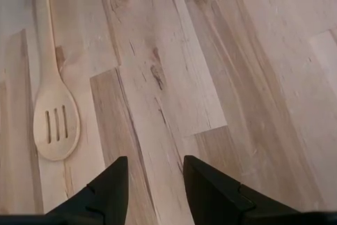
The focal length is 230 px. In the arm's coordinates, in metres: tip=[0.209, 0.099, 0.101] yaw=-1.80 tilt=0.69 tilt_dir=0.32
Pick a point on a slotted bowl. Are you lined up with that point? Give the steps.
Slotted bowl: at (56, 129)
Spot straight below the gripper: (197, 169)
Error right in the picture ~ -0.167 m
Error up in the picture ~ 0.049 m
Picture right, in the arm's axes = (cos(yaw), sin(yaw)) = (cos(-1.80), sin(-1.80)) = (-0.227, -0.974)
Picture up, in the arm's axes = (-sin(yaw), cos(yaw)) = (0.974, -0.227)
Move = error right * picture right + error up * picture up = -0.167 * (-0.227, -0.974) + 0.049 * (0.974, -0.227) = (0.086, 0.152) m
Target = tip + move = (0.209, 0.099) + (0.086, 0.152) = (0.295, 0.251) m
Length of the move = sqrt(0.086**2 + 0.152**2) = 0.175 m
Lined up (within 0.02 m)? 0.175 >= 0.02, so no
